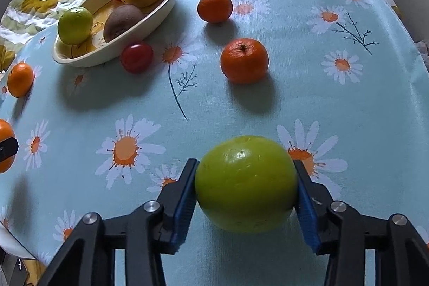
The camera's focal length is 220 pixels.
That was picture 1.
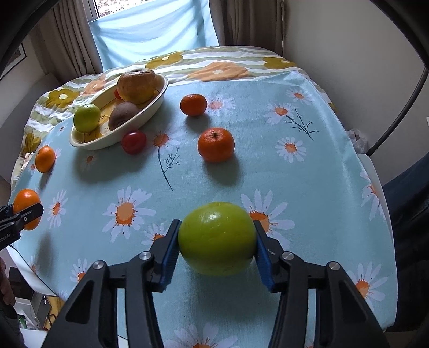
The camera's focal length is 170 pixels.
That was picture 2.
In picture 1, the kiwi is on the left.
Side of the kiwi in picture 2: left.
